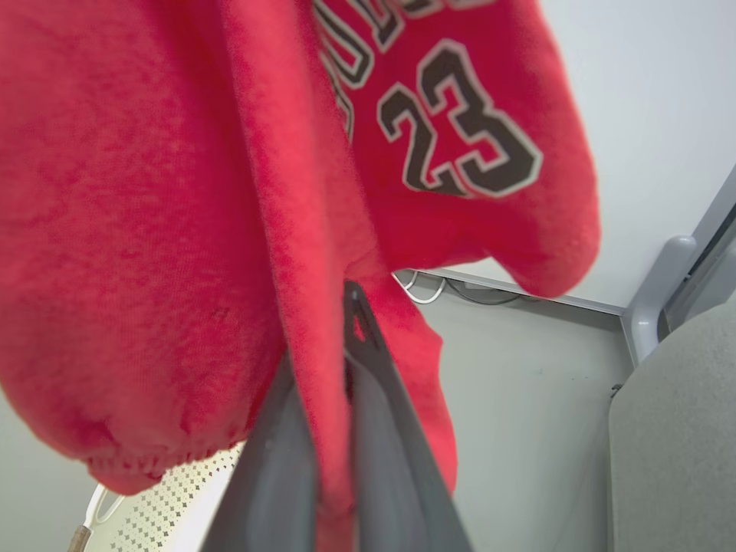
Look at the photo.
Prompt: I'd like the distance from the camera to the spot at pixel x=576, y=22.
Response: ~462 millimetres.

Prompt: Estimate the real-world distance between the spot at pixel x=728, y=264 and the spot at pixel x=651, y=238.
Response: ~116 millimetres.

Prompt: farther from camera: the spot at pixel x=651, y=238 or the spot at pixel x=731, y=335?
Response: The spot at pixel x=651, y=238.

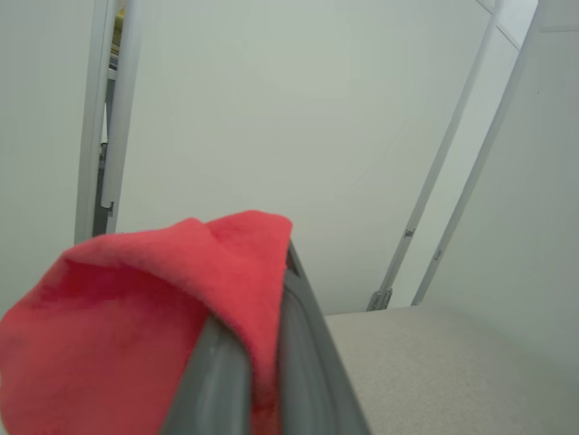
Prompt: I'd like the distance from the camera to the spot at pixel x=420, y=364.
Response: ~584 millimetres.

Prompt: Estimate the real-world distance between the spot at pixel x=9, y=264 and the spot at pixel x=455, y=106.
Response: ~1302 millimetres.

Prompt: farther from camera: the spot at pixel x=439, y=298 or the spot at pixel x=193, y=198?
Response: The spot at pixel x=439, y=298.

